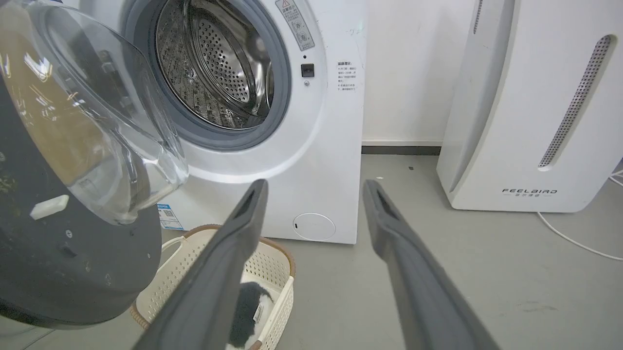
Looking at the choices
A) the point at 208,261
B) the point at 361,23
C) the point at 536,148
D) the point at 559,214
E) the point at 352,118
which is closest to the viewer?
the point at 208,261

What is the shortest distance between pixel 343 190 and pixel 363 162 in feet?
1.682

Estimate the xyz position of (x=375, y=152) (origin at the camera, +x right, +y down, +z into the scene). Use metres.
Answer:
(0.284, -0.085, 1.043)

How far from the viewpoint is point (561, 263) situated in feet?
1.876

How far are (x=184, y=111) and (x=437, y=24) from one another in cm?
79.6

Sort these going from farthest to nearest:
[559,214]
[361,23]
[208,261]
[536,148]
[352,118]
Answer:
[559,214] > [536,148] > [352,118] > [361,23] > [208,261]

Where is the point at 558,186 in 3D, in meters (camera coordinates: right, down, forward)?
(0.674, 0.041, 0.621)

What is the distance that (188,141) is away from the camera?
55.3 cm

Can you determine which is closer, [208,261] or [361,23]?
[208,261]

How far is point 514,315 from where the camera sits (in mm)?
492

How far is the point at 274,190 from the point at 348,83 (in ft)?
0.980

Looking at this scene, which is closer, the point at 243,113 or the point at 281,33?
the point at 281,33

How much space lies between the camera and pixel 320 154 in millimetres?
491

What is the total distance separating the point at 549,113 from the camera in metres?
0.507

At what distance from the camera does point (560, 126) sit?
0.521 metres

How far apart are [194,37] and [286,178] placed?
57.4cm

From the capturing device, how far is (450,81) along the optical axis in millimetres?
829

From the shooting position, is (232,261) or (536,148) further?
(536,148)

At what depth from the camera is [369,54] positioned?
0.829 meters

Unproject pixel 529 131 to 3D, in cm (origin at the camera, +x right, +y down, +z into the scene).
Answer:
(51.2, -9.4, 54.2)

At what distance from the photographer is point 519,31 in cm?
43.6

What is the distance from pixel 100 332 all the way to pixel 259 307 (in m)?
0.441

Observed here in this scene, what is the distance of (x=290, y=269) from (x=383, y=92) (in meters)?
0.716
